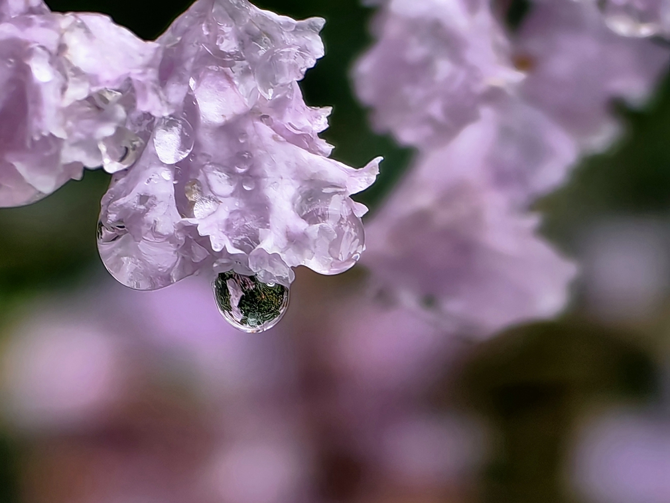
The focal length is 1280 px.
Measured from the camera, the crepe myrtle blossom at (475,228) is 4in away.
The depth at the spot at (402,9) is 3in.
As the crow flies, the small water bead at (249,302) to the spot at (402,9) is 1in.
